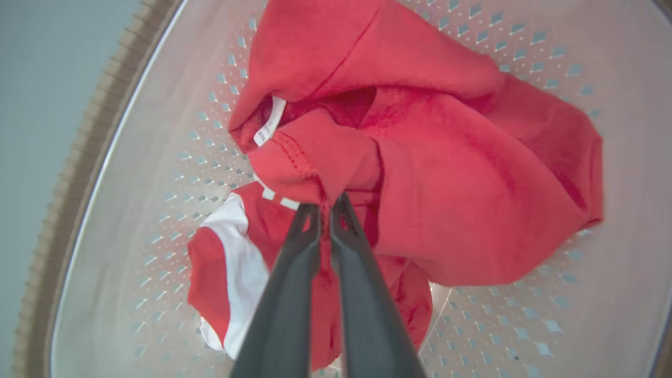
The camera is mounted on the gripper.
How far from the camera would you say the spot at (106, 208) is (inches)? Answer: Around 5.1 inches.
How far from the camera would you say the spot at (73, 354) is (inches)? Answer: Around 4.7 inches.
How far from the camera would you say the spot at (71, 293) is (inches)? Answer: Around 4.7 inches.
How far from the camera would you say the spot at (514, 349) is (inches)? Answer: Around 5.3 inches.
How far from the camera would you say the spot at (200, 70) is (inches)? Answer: Around 5.9 inches.
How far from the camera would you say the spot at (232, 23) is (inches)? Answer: Around 5.9 inches.
